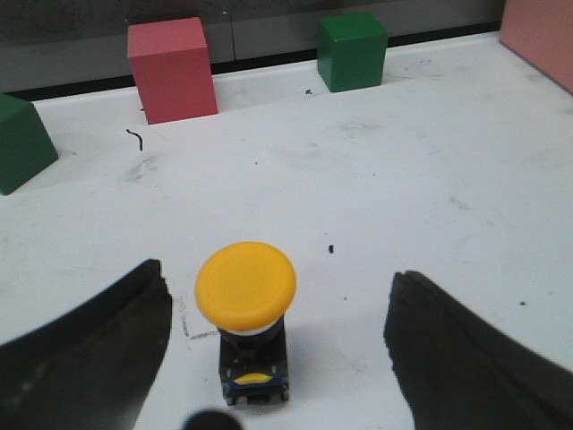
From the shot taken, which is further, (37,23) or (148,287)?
(37,23)

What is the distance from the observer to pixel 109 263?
0.865 ft

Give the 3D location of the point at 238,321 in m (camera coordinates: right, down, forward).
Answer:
(-0.017, 0.043, 0.151)

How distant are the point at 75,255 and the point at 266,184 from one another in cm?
12.9

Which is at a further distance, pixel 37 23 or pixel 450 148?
pixel 37 23

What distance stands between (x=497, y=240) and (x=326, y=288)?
110 mm

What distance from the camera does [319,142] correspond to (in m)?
0.345

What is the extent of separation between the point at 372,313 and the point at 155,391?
11.4cm

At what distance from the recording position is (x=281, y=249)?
0.877 ft

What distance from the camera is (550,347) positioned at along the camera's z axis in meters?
0.217

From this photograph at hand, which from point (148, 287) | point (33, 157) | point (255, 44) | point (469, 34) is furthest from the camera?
point (469, 34)

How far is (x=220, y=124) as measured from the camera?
36.7 cm

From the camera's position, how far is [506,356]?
7.5 centimetres

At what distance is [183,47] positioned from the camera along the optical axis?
0.333 m

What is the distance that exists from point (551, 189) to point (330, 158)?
5.94 inches

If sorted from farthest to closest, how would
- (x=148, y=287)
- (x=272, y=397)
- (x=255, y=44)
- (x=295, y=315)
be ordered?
1. (x=255, y=44)
2. (x=295, y=315)
3. (x=272, y=397)
4. (x=148, y=287)

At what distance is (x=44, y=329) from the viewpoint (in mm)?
77

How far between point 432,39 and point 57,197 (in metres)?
0.394

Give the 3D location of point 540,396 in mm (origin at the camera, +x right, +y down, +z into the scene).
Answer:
(37, 29, 64)

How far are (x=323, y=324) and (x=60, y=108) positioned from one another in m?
0.308

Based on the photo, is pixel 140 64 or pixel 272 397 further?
pixel 140 64

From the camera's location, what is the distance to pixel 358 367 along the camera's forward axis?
8.36 inches

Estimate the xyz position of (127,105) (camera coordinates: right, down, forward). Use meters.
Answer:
(-0.141, -0.080, 0.391)
